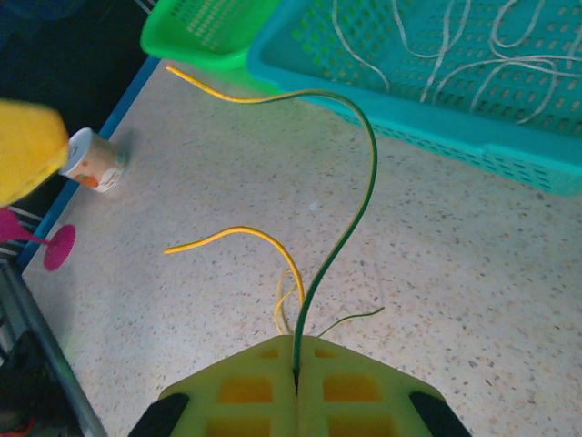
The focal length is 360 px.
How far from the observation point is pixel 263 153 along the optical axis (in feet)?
1.248

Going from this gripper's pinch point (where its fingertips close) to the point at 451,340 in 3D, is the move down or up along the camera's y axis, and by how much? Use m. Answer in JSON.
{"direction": "down", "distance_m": 0.038}

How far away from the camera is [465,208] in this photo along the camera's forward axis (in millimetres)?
247

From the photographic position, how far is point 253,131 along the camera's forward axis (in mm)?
403

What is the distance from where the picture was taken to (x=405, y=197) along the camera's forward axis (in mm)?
274

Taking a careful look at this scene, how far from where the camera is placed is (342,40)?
11.74 inches

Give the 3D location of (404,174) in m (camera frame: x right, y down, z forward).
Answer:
(0.089, -0.038, 0.282)

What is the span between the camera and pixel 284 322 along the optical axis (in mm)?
286

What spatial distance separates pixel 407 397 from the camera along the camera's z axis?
62 millimetres

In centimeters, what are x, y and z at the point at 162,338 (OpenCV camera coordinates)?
(-12.8, 11.5, 35.0)

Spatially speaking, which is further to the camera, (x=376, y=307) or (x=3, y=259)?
(x=3, y=259)

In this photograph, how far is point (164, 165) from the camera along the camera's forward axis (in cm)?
47.5

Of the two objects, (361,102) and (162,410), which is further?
(361,102)

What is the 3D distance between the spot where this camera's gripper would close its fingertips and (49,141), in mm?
153

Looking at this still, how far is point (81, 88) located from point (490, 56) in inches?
24.97

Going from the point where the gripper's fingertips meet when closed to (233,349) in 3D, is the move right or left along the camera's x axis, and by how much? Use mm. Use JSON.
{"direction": "left", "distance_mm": 52}

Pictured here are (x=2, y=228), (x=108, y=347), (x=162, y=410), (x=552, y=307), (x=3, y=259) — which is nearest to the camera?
(x=162, y=410)

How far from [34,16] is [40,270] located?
0.391m

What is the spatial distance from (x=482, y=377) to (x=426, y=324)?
0.042m

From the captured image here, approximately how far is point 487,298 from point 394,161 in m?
0.127

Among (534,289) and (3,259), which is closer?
(534,289)

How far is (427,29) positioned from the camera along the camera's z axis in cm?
32.1

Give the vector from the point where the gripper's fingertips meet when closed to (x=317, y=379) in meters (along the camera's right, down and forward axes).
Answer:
(0.004, -0.004, -0.024)

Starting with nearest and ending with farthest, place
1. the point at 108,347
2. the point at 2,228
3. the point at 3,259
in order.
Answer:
the point at 108,347 < the point at 2,228 < the point at 3,259

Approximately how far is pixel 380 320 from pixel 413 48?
0.797 ft

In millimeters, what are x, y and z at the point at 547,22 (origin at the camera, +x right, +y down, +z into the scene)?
(191, -149, 264)

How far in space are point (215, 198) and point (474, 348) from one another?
283 mm
